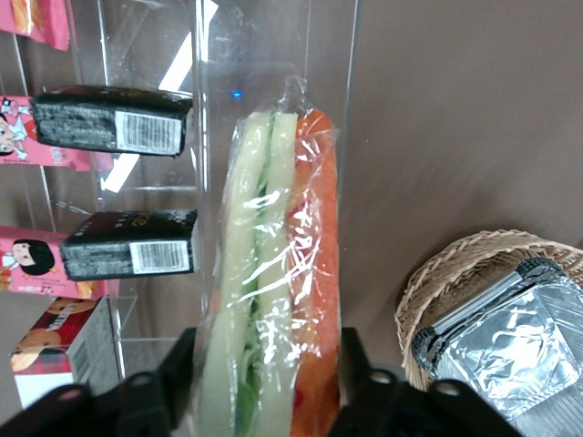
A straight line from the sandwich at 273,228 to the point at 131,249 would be 4.2in long.
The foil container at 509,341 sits 14.9in from the camera.
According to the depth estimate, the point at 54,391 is 3.9in from the camera.
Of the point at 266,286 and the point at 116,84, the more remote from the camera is the point at 116,84.
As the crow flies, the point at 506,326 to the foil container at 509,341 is 0.9in.
